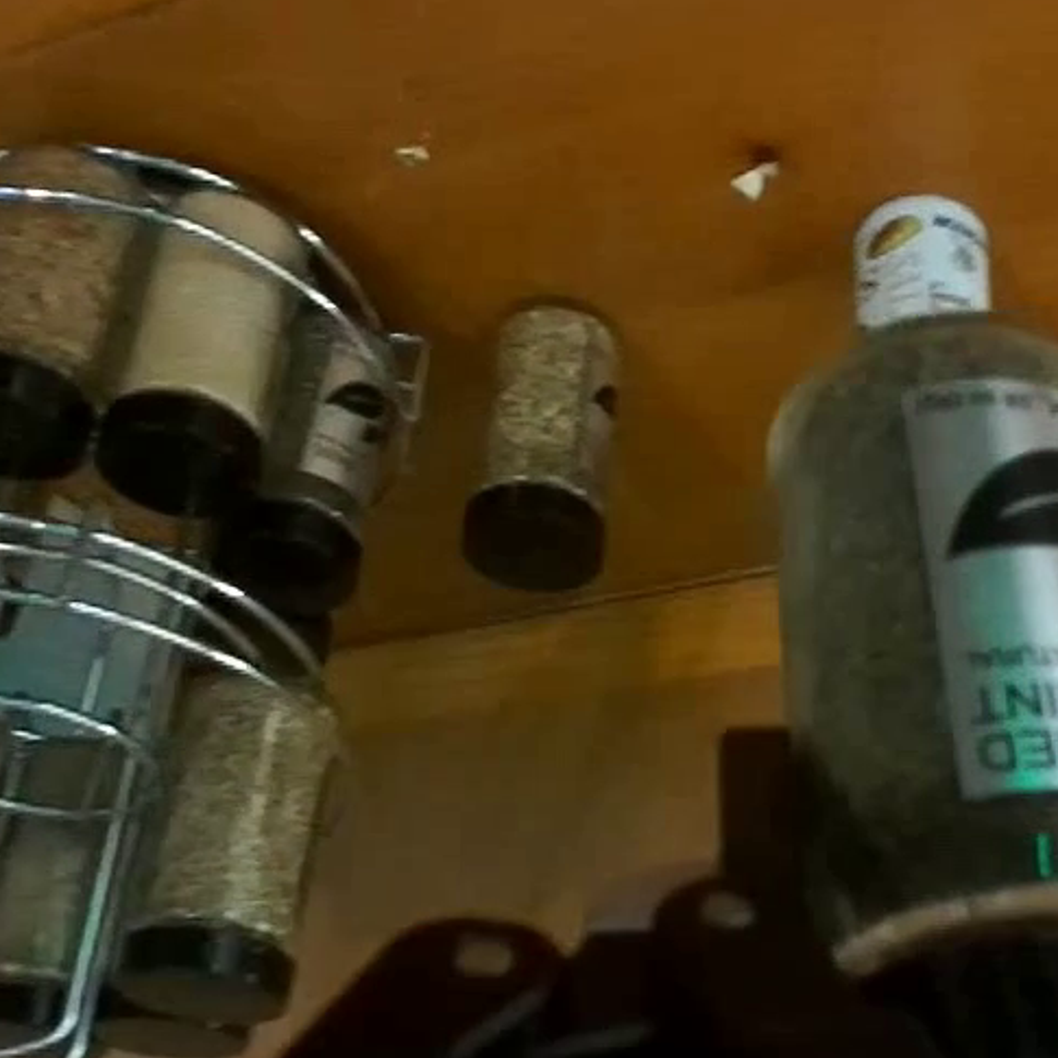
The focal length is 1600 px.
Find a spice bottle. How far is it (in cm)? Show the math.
Location: (529, 548)
Endpoints: (529, 589), (551, 304)
Size in pixels = sqrt((551 - 529)**2 + (589 - 304)**2) = 286 px
Actual size ~ 9.4 cm
Depth = focal length * actual size / size in pixels = 1600 * 9.4 / 286 = 52.6 cm
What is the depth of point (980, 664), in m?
0.144
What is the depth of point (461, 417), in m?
0.577
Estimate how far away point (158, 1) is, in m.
0.434
